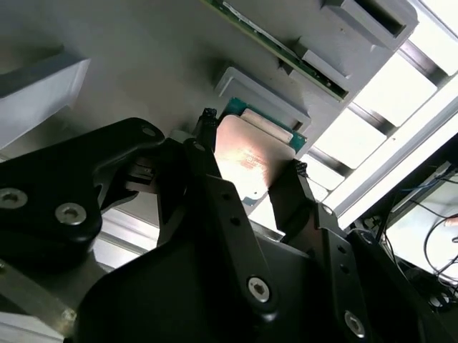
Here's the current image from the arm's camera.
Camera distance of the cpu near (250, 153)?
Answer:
I'd estimate 143 mm.
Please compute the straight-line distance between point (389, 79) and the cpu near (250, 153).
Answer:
Approximately 100 mm.
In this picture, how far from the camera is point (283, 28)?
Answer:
It's 148 mm away.
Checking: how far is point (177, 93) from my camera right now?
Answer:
The camera is 168 mm from point (177, 93).
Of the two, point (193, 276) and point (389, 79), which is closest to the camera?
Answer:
Point (193, 276) is closer to the camera.
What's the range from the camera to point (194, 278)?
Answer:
Roughly 67 mm.
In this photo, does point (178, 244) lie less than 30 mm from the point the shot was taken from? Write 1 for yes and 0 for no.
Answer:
0
